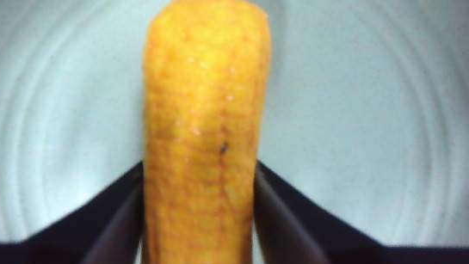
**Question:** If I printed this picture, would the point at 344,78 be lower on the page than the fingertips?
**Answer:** No

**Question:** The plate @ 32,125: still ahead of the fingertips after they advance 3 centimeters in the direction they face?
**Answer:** No

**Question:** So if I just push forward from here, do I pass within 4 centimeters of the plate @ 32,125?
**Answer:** No

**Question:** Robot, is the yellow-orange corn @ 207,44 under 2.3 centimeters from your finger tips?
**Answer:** No

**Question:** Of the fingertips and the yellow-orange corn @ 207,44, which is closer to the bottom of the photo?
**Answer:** The fingertips

